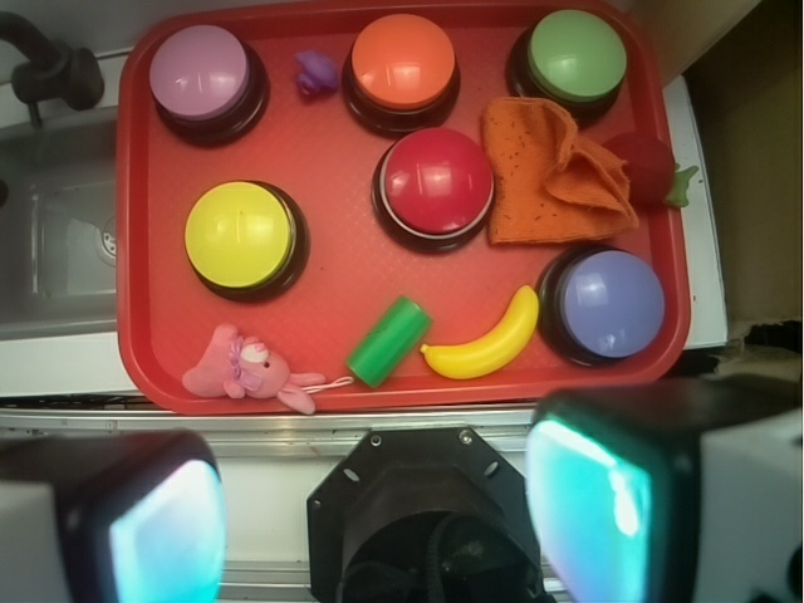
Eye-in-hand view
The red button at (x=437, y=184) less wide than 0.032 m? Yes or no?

no

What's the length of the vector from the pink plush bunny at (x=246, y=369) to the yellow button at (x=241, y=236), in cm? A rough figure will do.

The distance is about 9 cm.

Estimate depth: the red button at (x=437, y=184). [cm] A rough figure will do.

Roughly 27 cm.

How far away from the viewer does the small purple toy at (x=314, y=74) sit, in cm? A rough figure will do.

The small purple toy at (x=314, y=74) sits about 29 cm away.

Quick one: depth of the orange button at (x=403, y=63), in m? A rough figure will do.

Close to 0.27 m.

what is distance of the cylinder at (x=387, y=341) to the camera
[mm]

The camera is 271 mm from the cylinder at (x=387, y=341).

